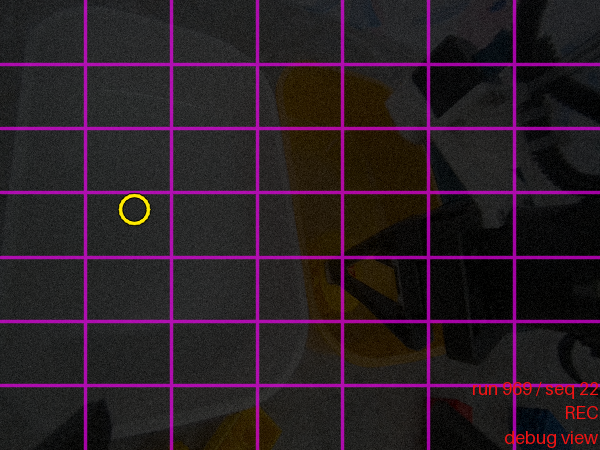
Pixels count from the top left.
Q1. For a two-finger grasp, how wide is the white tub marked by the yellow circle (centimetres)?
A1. Somewhere near 16.3 cm.

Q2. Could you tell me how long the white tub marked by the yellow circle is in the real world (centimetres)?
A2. Estimated 24.7 cm.

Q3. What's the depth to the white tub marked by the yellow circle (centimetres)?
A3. Close to 25.2 cm.

